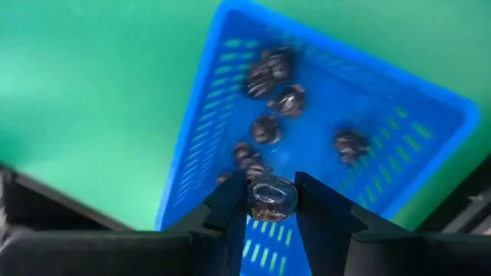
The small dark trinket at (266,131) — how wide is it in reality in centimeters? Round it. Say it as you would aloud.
two centimetres
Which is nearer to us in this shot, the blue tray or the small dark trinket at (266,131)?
the blue tray
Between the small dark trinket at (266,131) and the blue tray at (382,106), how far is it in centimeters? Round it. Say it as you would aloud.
eight centimetres
